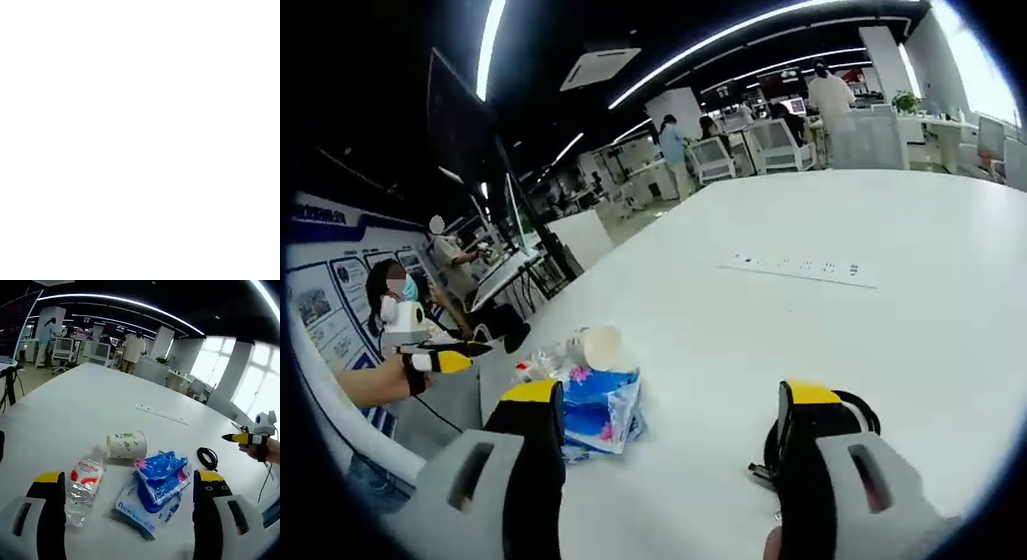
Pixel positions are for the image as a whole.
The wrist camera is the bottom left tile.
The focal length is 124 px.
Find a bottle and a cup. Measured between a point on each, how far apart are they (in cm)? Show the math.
Bottle: at (81, 484), depth ≈ 15.5 cm
Cup: at (126, 444), depth ≈ 26.1 cm
Difference across the image ≈ 7.8 cm
Depth difference = 26.1 − 15.5 = 10.6 cm
Total distance = √(difference across the image² + depth difference²) = √(7.8² + 10.6²) = 13.2 cm
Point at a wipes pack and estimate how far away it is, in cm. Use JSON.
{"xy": [156, 486], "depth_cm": 21.7}
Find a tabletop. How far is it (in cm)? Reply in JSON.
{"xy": [84, 396], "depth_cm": 47.5}
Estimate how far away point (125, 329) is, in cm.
269.7
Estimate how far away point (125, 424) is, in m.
0.414
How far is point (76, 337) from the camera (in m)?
2.614
